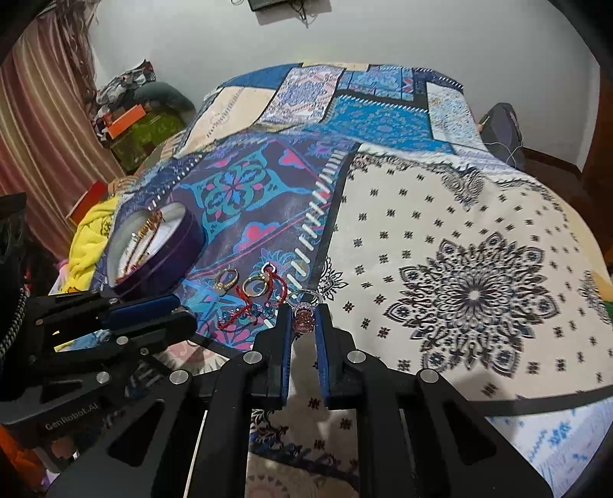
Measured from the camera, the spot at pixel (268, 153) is 24.1 cm away.
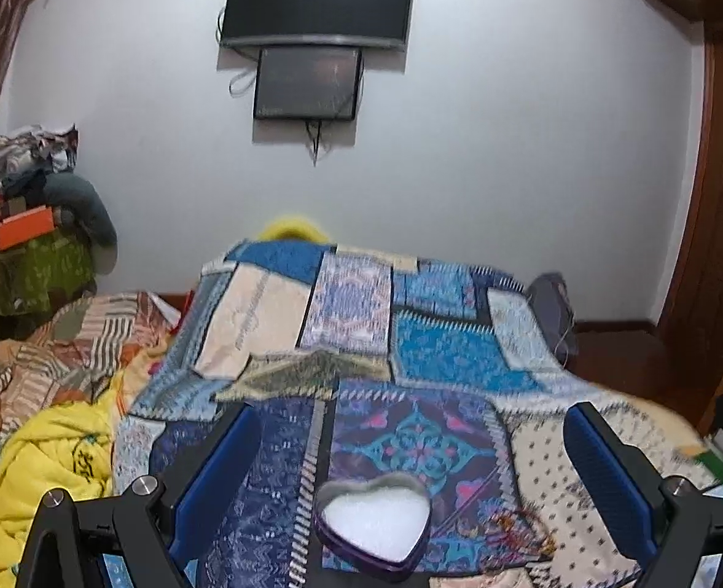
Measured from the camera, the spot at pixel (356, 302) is 79.2 cm away.
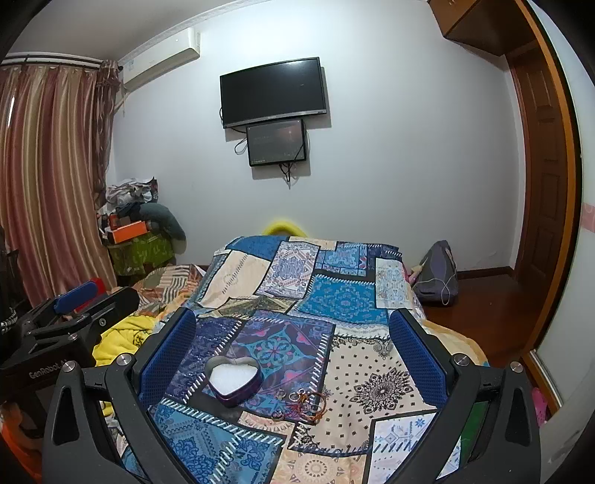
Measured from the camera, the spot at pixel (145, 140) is 164.8 cm away.
